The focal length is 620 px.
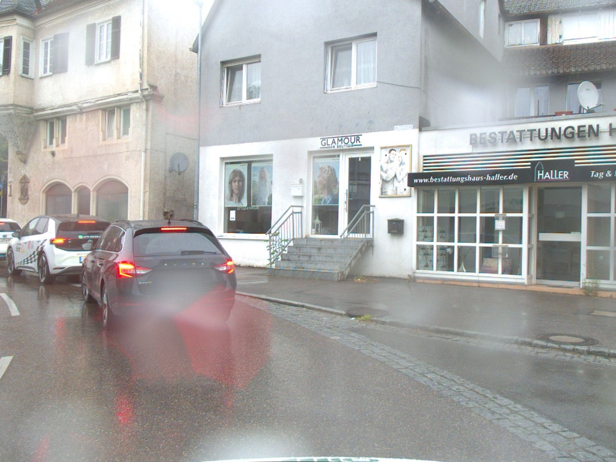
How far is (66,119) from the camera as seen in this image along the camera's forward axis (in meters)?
25.2

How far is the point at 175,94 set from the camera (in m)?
22.6

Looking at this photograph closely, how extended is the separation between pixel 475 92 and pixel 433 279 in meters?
7.70

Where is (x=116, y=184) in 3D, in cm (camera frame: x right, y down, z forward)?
(-711, -166, 2297)

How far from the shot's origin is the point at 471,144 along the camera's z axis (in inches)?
597

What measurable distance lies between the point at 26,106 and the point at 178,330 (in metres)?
20.8

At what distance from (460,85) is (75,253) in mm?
11848

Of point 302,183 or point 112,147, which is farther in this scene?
point 112,147

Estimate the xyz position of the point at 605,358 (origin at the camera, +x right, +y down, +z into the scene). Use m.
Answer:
(3.61, 1.47, 7.61)

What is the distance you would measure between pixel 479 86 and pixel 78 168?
15.2m

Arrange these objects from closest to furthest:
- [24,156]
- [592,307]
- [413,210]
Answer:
1. [592,307]
2. [413,210]
3. [24,156]

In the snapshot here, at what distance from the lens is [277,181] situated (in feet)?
60.0

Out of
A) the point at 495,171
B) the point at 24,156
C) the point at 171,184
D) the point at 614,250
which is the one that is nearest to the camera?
the point at 614,250

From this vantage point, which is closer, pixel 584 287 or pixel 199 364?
pixel 199 364

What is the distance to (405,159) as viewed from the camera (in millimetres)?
15983

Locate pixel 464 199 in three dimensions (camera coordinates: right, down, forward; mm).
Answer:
(3894, -746, 15528)

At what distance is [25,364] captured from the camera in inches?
262

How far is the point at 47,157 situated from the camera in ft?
83.9

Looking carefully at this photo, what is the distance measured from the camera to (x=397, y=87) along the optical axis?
16.2m

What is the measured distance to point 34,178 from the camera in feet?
86.2

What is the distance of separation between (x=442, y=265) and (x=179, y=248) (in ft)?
29.5

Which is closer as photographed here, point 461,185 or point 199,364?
point 199,364

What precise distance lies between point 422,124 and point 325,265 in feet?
13.9
